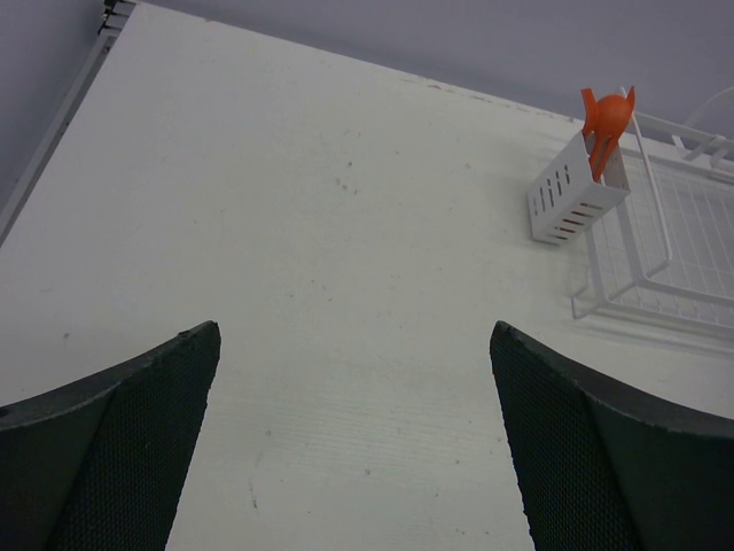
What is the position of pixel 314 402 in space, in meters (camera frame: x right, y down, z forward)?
(-0.054, 0.111, 0.404)

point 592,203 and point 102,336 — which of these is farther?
point 592,203

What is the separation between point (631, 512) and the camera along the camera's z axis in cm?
6.5

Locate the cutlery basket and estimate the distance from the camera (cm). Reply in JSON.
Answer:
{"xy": [568, 195], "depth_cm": 50.1}

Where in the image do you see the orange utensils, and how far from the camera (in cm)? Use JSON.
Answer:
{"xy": [608, 115], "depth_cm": 48.4}

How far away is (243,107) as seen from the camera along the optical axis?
0.547 metres

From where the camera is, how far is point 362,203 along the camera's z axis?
0.523 metres

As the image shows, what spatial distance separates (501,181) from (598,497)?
1.863 feet

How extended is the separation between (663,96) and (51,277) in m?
0.862

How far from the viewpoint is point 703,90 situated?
2.271 feet

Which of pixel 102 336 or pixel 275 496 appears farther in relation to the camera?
pixel 102 336

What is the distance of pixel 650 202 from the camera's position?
65.3 cm

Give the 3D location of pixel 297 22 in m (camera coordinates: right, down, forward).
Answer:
(-0.108, -0.360, 0.621)

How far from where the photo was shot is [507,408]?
5.06 inches

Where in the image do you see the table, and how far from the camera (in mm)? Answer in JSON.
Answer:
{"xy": [287, 230], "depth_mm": 481}

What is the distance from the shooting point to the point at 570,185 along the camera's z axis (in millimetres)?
502

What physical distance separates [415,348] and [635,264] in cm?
23.8

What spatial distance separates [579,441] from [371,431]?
0.344 m

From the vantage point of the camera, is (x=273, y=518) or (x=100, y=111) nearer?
(x=273, y=518)

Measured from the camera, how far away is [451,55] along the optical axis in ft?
2.158
